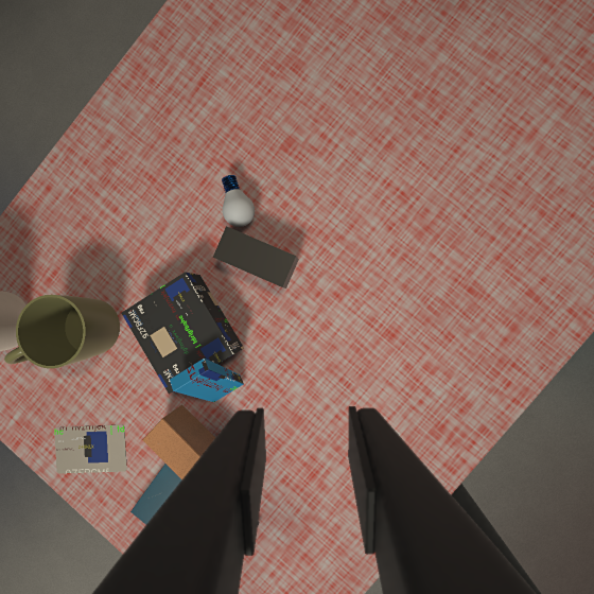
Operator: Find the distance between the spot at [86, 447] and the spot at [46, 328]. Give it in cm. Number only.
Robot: 14.7
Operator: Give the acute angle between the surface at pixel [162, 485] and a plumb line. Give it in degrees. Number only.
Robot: 90
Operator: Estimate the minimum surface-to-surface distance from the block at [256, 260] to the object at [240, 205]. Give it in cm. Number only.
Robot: 0.5
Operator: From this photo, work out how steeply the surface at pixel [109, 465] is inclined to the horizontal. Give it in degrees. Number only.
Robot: 0
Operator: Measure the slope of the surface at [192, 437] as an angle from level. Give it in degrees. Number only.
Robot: 90
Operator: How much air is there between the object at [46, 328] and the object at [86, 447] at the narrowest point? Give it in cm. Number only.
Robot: 8.2
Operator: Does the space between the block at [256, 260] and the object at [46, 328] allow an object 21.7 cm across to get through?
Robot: No.
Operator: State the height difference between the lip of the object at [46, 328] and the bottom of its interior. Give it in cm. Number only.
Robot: 6.6
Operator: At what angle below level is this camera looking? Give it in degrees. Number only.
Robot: 85
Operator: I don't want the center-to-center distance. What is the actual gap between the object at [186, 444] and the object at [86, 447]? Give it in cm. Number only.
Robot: 4.8
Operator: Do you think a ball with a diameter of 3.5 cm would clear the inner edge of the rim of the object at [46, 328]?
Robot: Yes.
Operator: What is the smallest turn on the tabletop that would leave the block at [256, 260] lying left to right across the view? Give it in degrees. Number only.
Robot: 23
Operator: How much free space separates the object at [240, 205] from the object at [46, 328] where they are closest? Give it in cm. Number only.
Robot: 16.8
